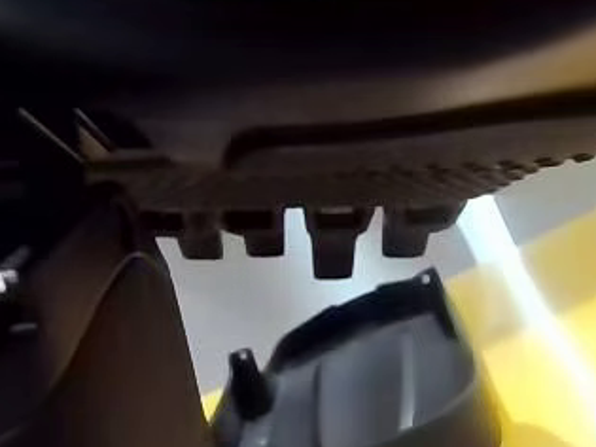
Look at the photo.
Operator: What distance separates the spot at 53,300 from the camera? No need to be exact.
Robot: 5 cm
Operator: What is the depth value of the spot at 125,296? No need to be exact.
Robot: 6 cm
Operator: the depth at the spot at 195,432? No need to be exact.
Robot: 8 cm
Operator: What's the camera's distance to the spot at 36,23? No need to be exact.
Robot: 5 cm
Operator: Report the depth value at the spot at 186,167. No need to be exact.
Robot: 6 cm
